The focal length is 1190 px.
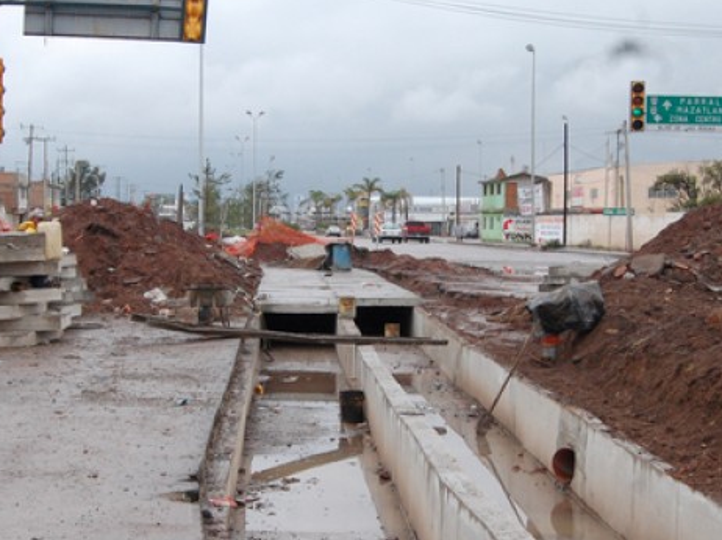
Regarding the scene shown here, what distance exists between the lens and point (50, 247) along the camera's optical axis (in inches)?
640

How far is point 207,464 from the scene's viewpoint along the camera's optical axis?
977 cm

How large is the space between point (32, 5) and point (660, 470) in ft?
46.4

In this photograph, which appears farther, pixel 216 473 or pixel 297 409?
pixel 297 409

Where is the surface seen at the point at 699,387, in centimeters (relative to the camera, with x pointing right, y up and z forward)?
(330, -115, 1158)

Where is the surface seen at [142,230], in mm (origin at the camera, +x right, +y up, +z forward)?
(-4732, 862, 25752)

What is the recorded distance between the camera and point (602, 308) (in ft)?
51.4

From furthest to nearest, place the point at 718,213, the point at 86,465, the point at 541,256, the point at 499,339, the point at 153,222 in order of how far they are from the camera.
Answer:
the point at 541,256 > the point at 153,222 > the point at 718,213 > the point at 499,339 > the point at 86,465

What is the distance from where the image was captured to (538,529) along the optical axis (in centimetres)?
1048

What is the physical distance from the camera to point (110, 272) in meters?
22.6

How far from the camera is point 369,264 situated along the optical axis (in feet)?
130

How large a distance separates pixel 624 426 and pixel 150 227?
16955mm

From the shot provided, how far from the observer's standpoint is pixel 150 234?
84.9ft

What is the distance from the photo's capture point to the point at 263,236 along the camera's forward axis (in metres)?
50.1

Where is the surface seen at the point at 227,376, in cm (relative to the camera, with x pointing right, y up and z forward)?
(-158, -126, 1394)

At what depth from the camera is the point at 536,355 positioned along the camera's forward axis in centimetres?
1610

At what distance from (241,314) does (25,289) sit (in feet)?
19.9

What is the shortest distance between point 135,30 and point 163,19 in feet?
1.72

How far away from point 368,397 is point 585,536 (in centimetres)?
547

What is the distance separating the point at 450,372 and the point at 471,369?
6.14 ft

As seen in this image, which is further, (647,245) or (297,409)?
(647,245)

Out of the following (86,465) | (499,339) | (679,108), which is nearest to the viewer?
(86,465)

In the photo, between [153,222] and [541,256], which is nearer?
[153,222]
